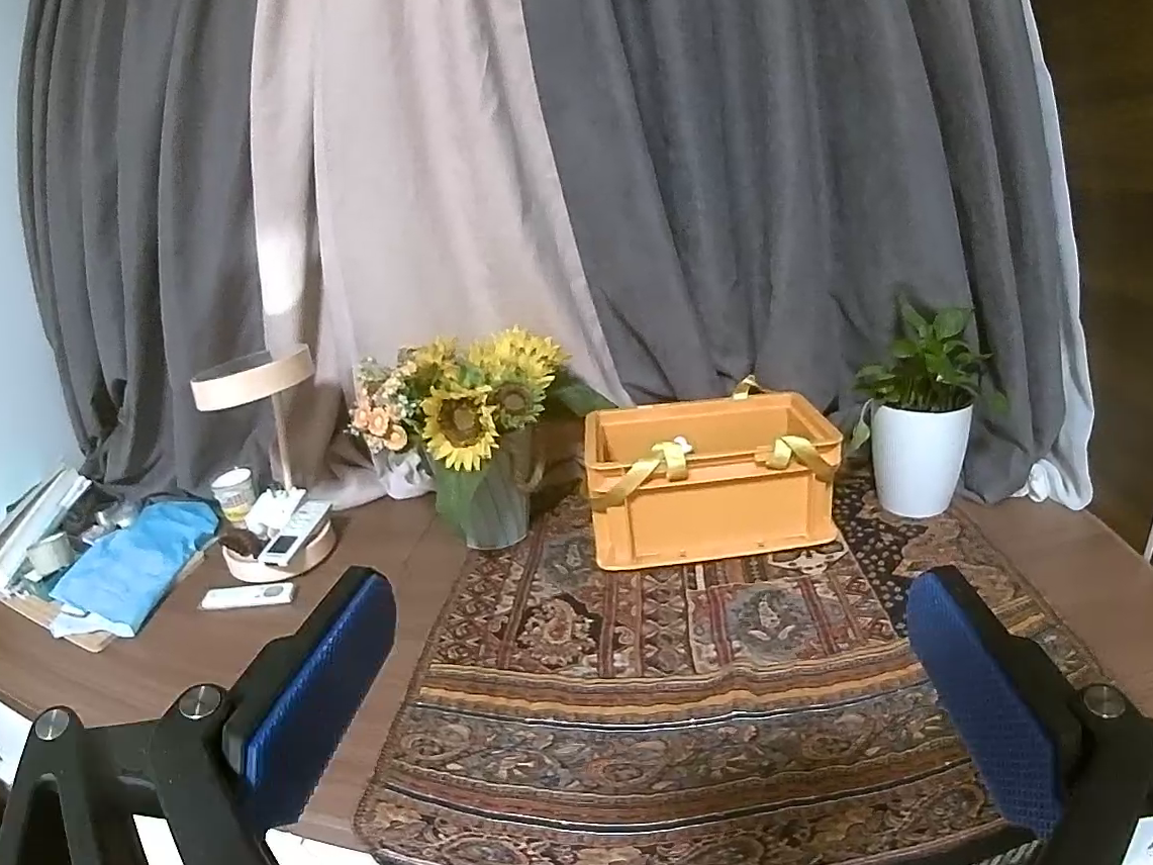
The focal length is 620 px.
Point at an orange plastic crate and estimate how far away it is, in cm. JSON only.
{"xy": [714, 481], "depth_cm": 68.0}
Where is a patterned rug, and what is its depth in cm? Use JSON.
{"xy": [709, 708], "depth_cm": 47.9}
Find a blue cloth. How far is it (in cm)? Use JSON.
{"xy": [138, 562], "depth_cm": 64.8}
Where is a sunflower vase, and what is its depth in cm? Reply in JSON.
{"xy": [482, 456], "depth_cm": 64.9}
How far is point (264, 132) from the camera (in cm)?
72.5
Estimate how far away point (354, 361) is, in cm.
82.9
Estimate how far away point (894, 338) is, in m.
0.841
